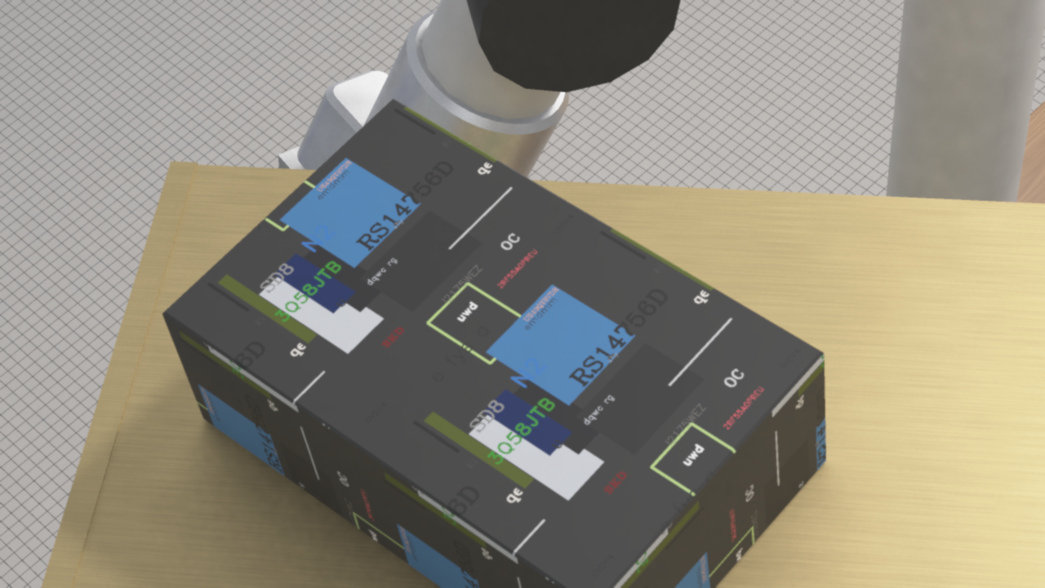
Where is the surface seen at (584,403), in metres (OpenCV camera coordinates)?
(0.017, 0.030, 0.642)

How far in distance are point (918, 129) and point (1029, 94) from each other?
5.1cm

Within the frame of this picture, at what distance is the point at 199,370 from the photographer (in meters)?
0.690

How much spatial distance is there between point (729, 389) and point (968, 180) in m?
0.473

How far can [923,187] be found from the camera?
3.592 ft

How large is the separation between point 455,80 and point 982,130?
24.7 centimetres

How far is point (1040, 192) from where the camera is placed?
5.233 feet

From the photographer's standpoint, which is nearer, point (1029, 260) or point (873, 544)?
point (873, 544)

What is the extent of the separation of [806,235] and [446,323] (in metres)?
0.135

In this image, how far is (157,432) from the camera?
72.0 centimetres

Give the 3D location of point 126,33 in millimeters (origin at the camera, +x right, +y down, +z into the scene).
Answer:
(-471, -310, 2834)

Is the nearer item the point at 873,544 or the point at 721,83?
the point at 873,544

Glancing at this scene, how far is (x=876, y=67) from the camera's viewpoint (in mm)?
2671

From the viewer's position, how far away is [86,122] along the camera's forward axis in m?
2.756

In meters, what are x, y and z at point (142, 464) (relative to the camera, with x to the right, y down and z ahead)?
(-0.114, 0.051, 0.714)

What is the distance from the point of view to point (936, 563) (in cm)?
66.4

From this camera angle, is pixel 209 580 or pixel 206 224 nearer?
pixel 209 580

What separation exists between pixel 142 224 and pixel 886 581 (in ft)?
6.777

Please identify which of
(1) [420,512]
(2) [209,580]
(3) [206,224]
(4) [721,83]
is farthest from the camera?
(4) [721,83]

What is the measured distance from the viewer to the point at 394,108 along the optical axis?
713 mm

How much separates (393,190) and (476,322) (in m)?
0.056

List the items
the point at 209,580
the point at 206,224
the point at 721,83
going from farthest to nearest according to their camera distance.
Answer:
1. the point at 721,83
2. the point at 206,224
3. the point at 209,580

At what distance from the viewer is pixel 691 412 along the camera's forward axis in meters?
0.636
